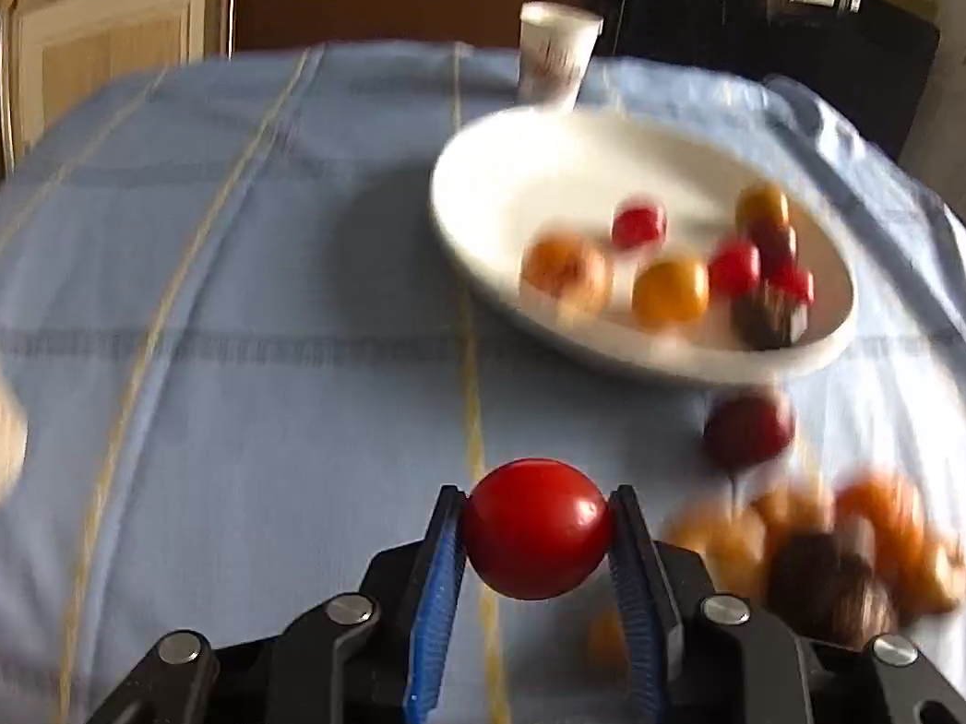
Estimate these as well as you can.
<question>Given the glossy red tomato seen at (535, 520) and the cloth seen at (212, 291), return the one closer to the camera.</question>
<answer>glossy red tomato</answer>
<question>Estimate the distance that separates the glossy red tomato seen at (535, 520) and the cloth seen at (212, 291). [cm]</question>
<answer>23.7</answer>
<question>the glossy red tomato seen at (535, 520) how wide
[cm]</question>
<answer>3.0</answer>
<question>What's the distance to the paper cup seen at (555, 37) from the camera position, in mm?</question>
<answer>421</answer>
